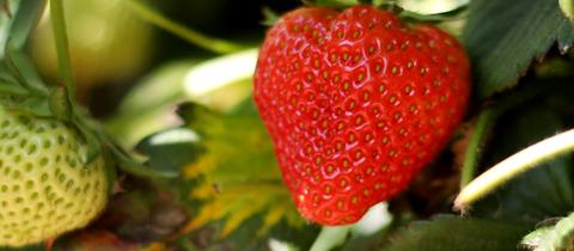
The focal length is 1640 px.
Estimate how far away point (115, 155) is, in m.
0.292
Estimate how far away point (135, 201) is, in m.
0.303
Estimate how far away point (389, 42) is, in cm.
28.1
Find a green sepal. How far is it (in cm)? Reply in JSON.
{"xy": [90, 142], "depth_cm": 28.6}
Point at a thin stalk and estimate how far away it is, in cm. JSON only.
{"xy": [476, 145], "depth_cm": 28.8}
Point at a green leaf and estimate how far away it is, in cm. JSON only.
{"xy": [234, 172], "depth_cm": 31.6}
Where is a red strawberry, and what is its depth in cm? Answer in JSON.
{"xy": [355, 104], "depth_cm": 27.9}
